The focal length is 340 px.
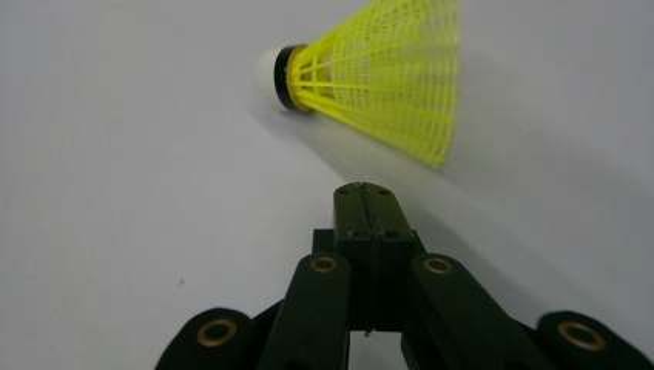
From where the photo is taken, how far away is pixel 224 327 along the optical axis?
0.189 ft

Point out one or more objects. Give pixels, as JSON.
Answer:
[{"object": "shuttlecock", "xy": [378, 73]}]

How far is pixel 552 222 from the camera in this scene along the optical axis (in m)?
0.113

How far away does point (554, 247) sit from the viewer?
110 mm

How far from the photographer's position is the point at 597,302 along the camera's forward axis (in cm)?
10.2

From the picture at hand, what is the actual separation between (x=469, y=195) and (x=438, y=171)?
0.045 ft

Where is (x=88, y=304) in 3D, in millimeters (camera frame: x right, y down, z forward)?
(-92, 47, 129)

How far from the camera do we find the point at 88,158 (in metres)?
0.158

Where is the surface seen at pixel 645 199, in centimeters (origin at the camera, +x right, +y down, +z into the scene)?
(10.6, 0.5, 11.1)

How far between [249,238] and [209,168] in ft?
0.124

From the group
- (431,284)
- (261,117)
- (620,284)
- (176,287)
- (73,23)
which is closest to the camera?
(431,284)

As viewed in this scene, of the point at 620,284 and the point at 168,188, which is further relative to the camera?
the point at 168,188

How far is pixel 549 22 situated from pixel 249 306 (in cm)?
17.1

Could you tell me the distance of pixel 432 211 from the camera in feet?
0.397

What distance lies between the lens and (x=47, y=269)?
13.8 centimetres

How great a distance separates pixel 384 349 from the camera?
0.105 meters

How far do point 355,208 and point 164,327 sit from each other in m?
0.087

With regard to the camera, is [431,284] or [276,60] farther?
[276,60]
